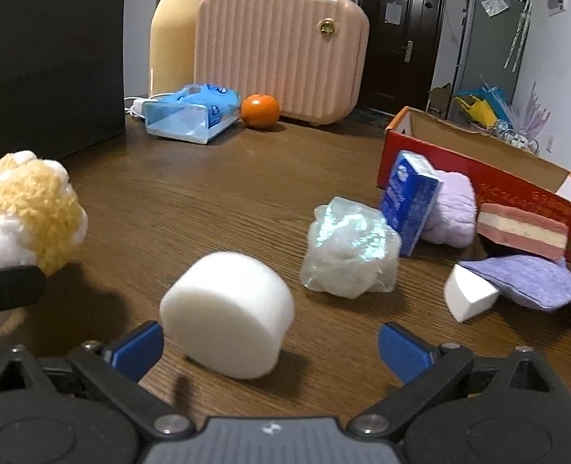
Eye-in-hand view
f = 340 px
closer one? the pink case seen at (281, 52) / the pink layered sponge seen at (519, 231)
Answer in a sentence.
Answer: Between the pink case seen at (281, 52) and the pink layered sponge seen at (519, 231), the one that comes first in depth is the pink layered sponge.
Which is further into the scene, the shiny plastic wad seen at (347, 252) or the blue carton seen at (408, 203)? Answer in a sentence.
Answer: Between the shiny plastic wad seen at (347, 252) and the blue carton seen at (408, 203), the one lying at greater depth is the blue carton.
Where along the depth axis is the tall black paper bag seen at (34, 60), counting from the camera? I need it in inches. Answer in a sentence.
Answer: The tall black paper bag seen at (34, 60) lies at roughly 10.9in from the camera.
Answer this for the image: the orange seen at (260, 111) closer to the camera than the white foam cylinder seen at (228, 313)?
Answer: nope
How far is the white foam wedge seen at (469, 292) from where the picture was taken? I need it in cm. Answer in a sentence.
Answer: From where the picture was taken, the white foam wedge seen at (469, 292) is about 21.0cm away.
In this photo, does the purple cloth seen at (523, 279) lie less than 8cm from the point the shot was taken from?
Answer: nope
